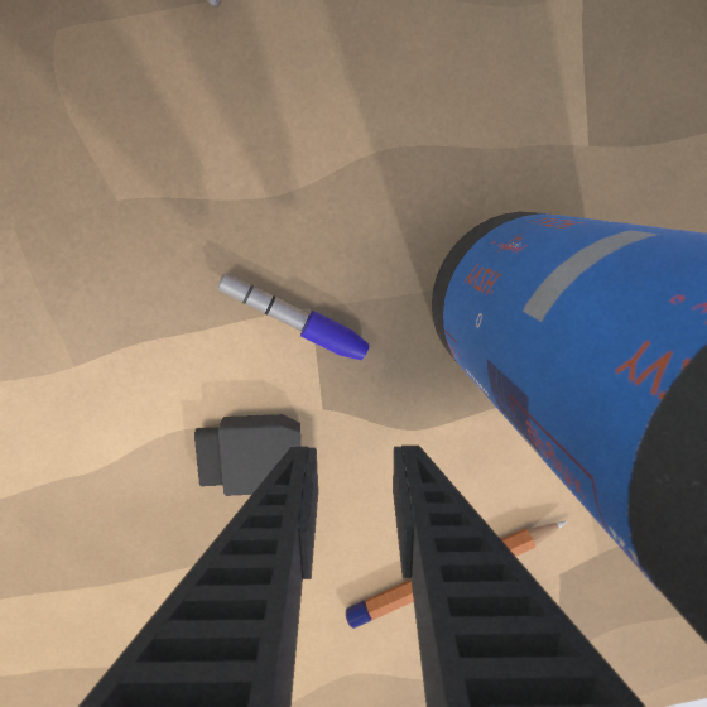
**Compute the norm of the vector from the pencil seen at (404, 591) to the plug seen at (297, 318). Answer in a sentence.**
Between the pencil seen at (404, 591) and the plug seen at (297, 318), the distance is 11.8 centimeters.

**Answer this for the image: the pencil seen at (404, 591) closer to the camera than the spot at pixel (149, 272)?**
no

**Less than 6.6 centimeters from the camera: is that where the plug seen at (297, 318) is?**
no

